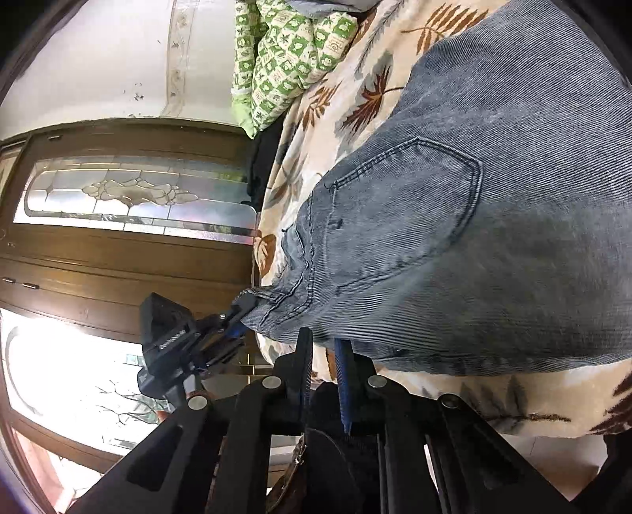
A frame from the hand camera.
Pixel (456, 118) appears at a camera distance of 126 mm.
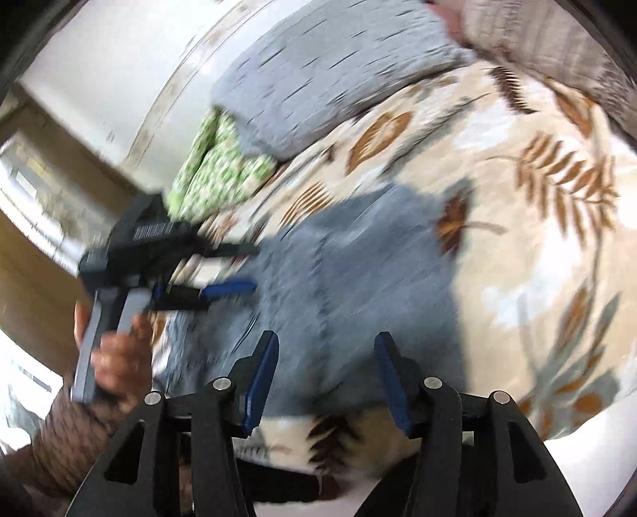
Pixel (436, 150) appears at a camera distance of 268 mm.
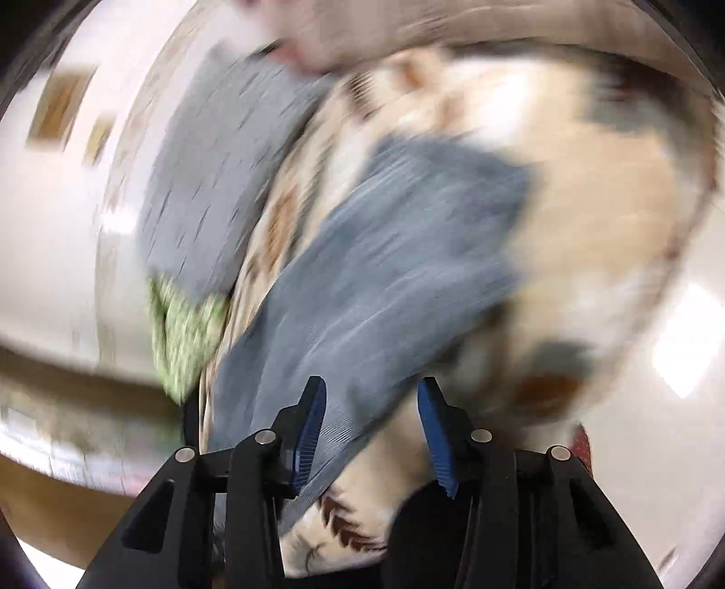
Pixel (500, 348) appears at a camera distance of 140 mm.
